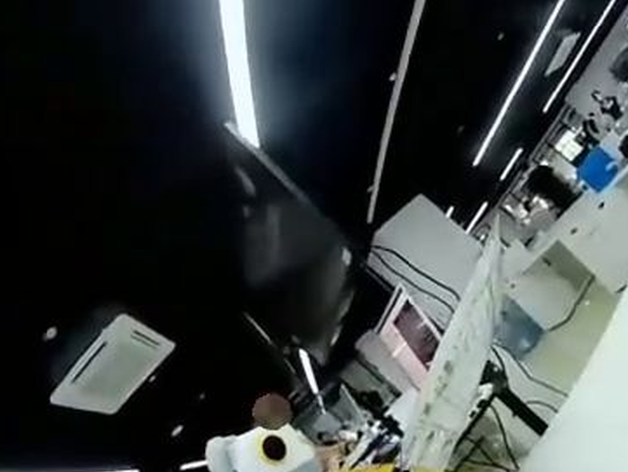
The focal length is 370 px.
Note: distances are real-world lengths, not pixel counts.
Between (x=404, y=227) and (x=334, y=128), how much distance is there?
83.23 inches

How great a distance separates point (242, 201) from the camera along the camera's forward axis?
79.5cm

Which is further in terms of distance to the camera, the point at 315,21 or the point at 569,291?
the point at 569,291

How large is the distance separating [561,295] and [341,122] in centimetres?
264.5

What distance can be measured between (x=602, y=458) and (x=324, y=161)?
3237 mm

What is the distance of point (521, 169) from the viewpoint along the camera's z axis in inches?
189.43

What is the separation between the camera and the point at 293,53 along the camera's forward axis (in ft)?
7.622

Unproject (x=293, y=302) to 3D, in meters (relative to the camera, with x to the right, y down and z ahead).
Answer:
(-0.053, 0.160, 0.901)

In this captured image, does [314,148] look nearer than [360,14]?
No

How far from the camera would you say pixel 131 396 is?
307.6cm

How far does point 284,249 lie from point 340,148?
2798 millimetres

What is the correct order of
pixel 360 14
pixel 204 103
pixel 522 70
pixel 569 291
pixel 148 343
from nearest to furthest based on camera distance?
pixel 204 103, pixel 360 14, pixel 148 343, pixel 569 291, pixel 522 70

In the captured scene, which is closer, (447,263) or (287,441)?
(287,441)

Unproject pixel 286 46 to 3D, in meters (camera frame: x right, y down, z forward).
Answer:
(-0.252, -1.276, 2.253)

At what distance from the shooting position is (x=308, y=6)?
2.107 metres

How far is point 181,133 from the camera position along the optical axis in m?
2.117

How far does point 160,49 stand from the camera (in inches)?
65.94

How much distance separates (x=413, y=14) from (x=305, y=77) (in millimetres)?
1029

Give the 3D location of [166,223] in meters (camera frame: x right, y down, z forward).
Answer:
(-1.046, -0.121, 2.456)

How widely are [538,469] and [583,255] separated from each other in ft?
8.703

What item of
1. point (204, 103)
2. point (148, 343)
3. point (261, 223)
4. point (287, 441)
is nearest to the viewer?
point (287, 441)

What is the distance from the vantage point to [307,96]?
8.851ft

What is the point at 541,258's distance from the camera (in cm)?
308.7
